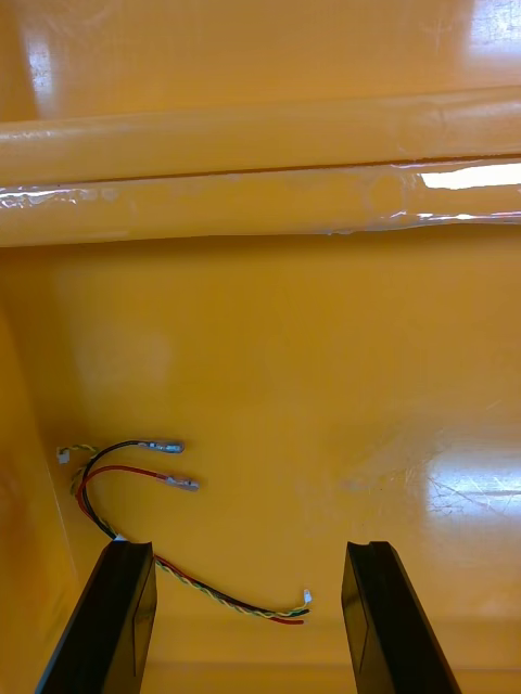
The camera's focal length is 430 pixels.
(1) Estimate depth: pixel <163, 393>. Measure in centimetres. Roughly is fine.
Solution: 20
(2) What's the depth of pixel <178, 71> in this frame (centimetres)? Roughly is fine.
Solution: 16
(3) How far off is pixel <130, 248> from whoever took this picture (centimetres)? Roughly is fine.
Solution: 18
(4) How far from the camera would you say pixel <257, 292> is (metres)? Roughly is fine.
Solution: 0.18
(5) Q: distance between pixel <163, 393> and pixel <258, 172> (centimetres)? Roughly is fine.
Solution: 12
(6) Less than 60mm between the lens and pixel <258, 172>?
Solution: no
